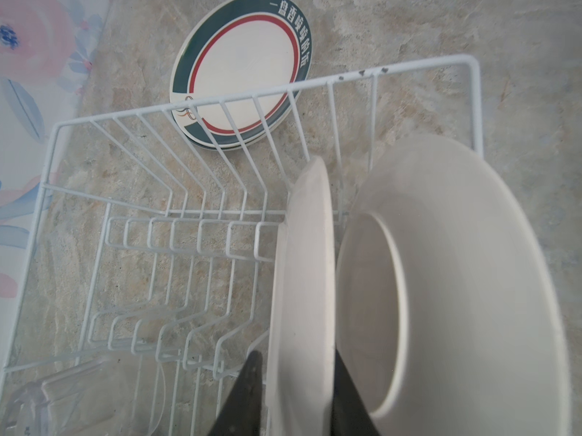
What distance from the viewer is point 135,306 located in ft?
0.987

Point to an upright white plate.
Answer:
[303, 264]

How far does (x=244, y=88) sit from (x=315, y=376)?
297mm

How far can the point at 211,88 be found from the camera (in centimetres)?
30.4

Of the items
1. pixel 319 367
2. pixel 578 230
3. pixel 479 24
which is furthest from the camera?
pixel 479 24

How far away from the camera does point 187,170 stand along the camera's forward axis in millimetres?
309

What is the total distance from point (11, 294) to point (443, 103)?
64.7cm

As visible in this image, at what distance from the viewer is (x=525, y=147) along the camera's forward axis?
0.698 ft

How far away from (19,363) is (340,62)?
578 millimetres

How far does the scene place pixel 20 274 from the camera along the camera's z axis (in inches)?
15.33

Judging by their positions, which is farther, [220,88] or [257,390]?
[220,88]

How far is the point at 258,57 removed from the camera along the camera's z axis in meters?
0.289

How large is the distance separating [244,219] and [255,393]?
0.215 metres

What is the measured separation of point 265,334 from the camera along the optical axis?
0.795 ft

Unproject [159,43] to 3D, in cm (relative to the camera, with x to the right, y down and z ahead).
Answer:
(-19.9, -24.7, 37.4)

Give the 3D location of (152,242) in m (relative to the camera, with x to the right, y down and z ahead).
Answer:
(-0.178, 0.030, 0.312)

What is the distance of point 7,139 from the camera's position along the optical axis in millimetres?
361

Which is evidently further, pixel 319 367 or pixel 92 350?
pixel 92 350
